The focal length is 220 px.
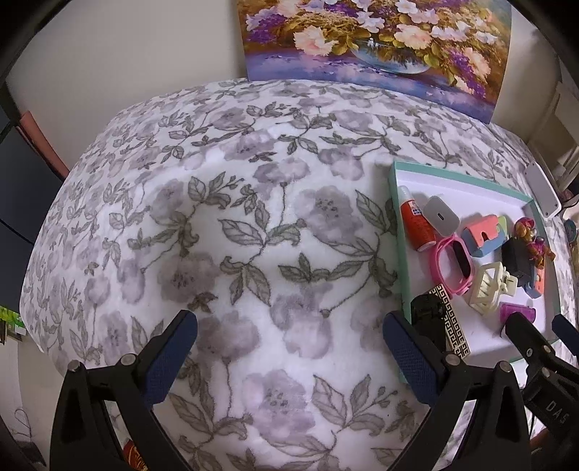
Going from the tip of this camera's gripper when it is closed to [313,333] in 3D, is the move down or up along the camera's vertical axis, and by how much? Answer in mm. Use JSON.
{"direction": "down", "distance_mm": 39}

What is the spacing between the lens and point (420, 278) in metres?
0.191

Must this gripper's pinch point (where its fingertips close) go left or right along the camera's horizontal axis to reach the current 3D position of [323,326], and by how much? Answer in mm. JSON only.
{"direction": "right", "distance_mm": 31}

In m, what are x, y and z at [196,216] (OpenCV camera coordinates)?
(-0.109, -0.039, 0.245)

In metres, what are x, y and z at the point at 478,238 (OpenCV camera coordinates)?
(0.209, -0.011, 0.179)

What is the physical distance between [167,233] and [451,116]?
0.551 metres

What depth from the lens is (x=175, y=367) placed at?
0.078 meters

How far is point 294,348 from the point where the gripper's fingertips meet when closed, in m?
0.071

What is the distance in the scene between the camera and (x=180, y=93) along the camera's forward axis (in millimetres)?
421

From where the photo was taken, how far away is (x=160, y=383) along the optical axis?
63 mm

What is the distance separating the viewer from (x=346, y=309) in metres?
0.190

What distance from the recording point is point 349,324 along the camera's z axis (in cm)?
18.4

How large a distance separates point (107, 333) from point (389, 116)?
20.73 inches

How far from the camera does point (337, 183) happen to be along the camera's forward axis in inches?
9.70

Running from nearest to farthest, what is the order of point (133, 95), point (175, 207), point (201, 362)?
point (201, 362), point (175, 207), point (133, 95)

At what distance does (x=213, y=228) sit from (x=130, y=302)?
135mm

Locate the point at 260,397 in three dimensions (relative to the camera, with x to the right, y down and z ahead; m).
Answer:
(-0.024, 0.129, 0.162)

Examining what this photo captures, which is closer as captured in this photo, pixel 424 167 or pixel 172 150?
pixel 424 167

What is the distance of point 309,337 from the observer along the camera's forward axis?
18.2cm

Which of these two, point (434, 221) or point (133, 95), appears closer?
point (434, 221)

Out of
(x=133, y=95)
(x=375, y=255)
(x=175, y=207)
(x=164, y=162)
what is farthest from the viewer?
(x=133, y=95)

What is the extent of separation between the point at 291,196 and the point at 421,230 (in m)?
0.144

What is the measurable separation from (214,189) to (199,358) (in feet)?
0.637

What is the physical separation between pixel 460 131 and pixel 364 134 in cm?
22.4

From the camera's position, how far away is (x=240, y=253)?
22.1cm

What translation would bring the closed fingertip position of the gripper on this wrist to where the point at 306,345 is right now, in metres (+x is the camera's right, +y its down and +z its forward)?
(0.016, 0.048, 0.049)

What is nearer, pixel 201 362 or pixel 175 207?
pixel 201 362
